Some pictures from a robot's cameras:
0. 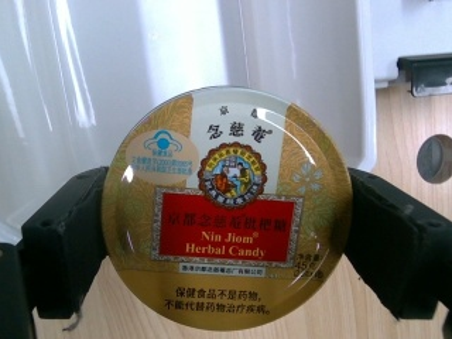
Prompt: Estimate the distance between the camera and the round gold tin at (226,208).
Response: 72 mm

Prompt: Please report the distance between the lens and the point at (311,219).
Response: 76 mm

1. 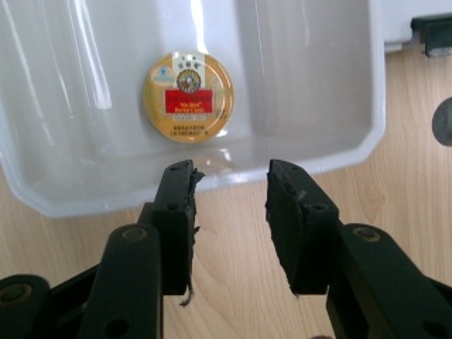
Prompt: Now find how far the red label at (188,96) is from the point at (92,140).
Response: 86 mm

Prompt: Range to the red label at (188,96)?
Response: 230 mm

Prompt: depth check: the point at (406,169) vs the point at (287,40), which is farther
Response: the point at (406,169)

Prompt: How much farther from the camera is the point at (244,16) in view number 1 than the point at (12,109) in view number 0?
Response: 40 mm

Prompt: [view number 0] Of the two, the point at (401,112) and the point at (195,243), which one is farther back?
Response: the point at (401,112)

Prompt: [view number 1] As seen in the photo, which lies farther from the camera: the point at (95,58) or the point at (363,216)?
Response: the point at (363,216)

